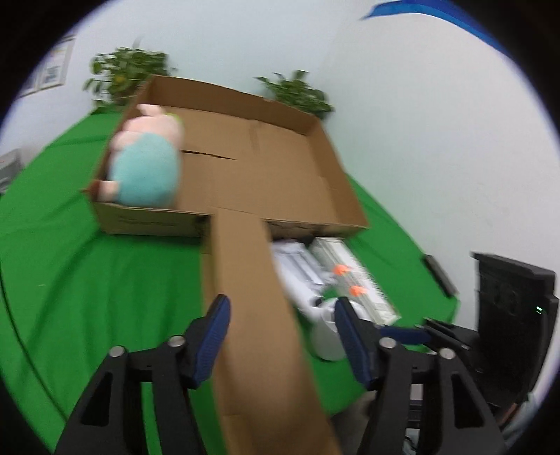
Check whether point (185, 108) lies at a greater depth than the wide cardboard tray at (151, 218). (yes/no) Yes.
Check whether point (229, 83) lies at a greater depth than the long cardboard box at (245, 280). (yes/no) Yes.
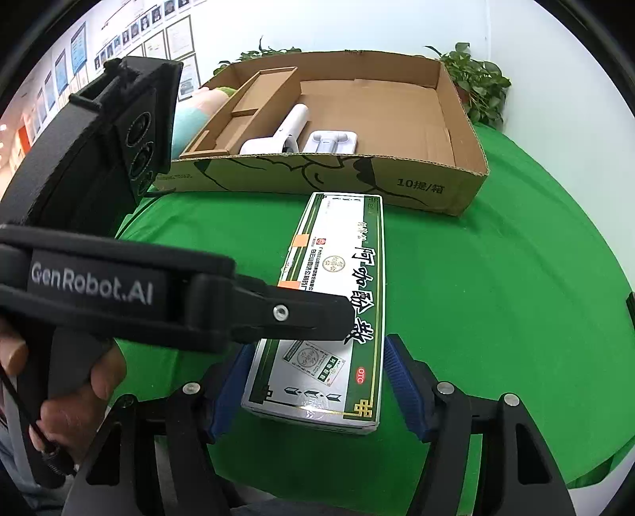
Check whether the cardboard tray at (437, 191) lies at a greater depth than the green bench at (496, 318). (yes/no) Yes.
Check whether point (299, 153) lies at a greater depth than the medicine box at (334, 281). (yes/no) Yes.
